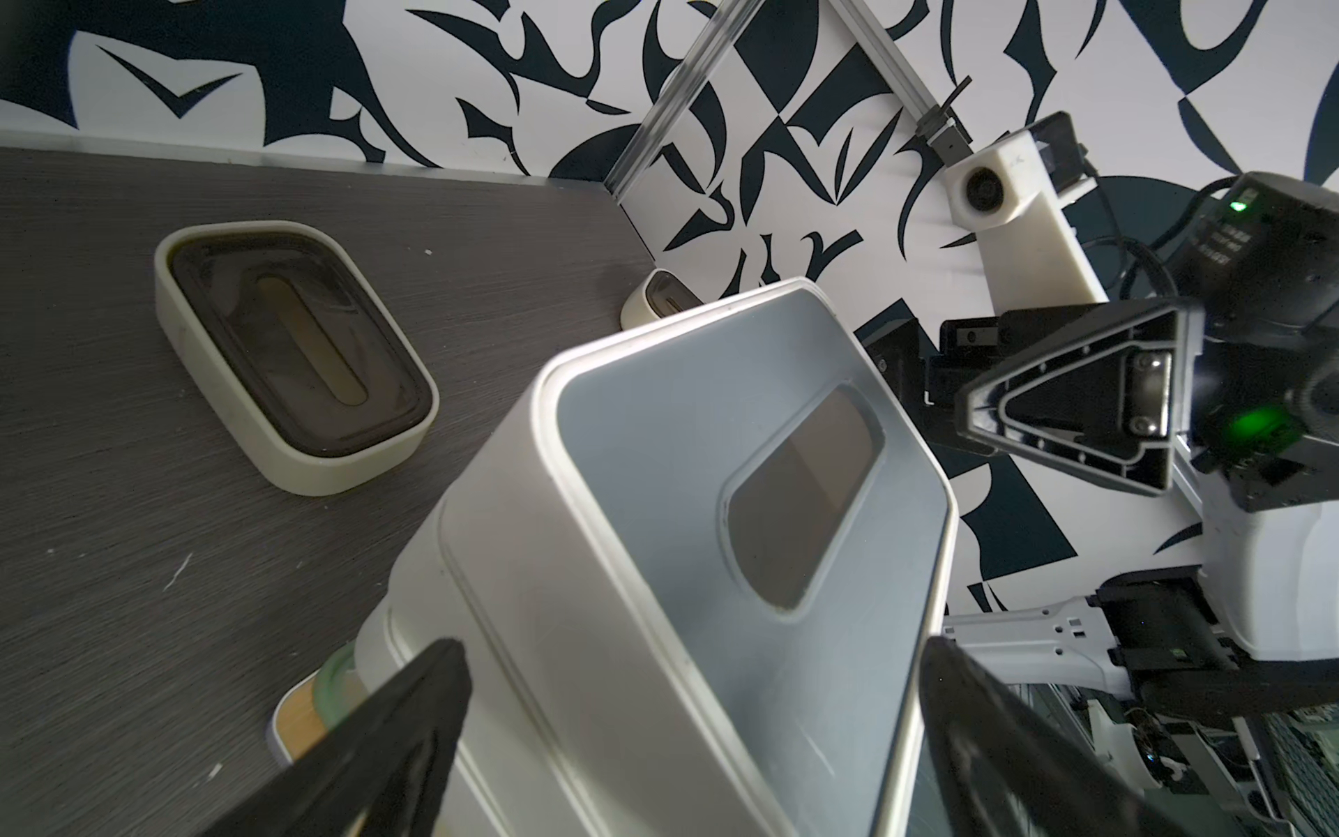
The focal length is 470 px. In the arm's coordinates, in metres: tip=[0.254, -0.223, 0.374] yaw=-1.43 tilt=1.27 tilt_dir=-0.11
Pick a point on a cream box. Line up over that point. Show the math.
Cream box: at (291, 353)
Spot straight below the gripper: (682, 667)
Gap right in the picture ≈ -0.145 m
Gap up in the picture ≈ 0.229 m
Picture right, in the arm's axes = (cos(yaw), sin(yaw)) = (cos(-1.43), sin(-1.43)) = (0.140, -0.990)
Picture up, in the arm's axes = (-sin(yaw), cos(yaw)) = (0.990, 0.140)
Move = gap right · picture right + gap up · picture up = -0.145 · (0.140, -0.990) + 0.229 · (0.990, 0.140) = (0.206, 0.176) m
Target = tip + move = (0.254, -0.223) + (0.206, 0.176) = (0.460, -0.047) m
Distance to move = √(0.206² + 0.176²) = 0.271 m
Lined up before the move (within 0.02 m)? 0.271 ≥ 0.02, so no
